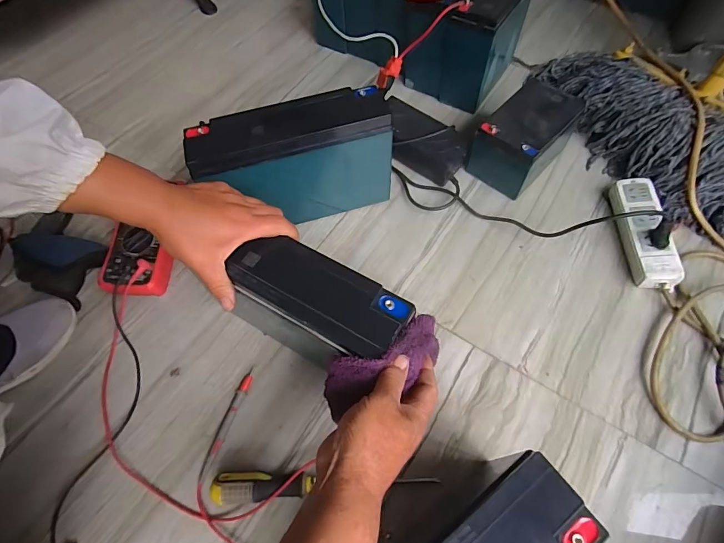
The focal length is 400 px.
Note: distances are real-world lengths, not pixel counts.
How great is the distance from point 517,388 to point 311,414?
0.861ft

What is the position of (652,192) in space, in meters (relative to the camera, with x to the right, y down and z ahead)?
(0.437, -0.118, 0.597)

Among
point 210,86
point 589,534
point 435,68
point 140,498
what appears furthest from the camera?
point 210,86

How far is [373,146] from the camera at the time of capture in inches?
24.58

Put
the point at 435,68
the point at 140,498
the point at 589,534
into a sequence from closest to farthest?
the point at 589,534
the point at 140,498
the point at 435,68

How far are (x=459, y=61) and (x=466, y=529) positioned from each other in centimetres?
69.2

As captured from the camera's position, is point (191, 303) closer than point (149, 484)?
No

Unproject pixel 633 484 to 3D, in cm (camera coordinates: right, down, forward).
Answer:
(30.7, 24.1, 44.8)

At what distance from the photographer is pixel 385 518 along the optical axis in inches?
17.32

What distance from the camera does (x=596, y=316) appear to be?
0.542 m

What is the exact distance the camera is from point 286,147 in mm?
504

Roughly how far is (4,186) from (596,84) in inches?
32.25

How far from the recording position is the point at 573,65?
758 millimetres

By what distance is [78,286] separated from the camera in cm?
59.4

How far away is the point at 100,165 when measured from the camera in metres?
0.329

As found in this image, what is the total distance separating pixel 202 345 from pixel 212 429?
0.115 m

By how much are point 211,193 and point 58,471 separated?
399 millimetres

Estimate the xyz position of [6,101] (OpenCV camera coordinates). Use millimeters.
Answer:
(-257, -123, 288)

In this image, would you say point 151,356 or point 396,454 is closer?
point 396,454

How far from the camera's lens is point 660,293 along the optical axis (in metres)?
0.558

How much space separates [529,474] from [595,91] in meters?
0.665

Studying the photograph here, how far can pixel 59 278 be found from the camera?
584 mm

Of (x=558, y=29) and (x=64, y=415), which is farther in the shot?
(x=558, y=29)
